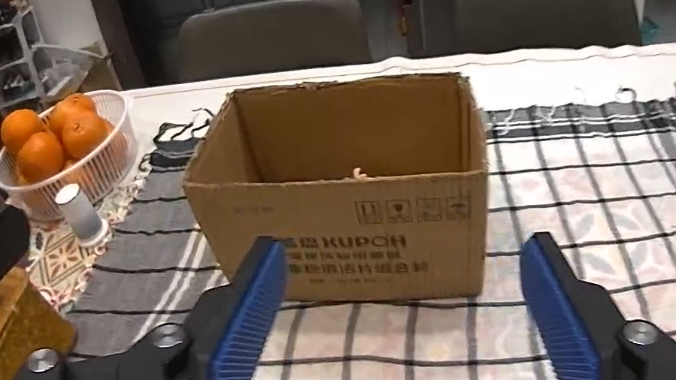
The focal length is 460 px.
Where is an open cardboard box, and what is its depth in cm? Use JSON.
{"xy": [350, 222], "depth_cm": 33.4}
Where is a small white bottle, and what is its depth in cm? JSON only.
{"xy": [79, 207], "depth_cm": 45.1}
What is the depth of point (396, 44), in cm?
256.3
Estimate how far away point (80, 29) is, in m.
1.563
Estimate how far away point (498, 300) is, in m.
0.387
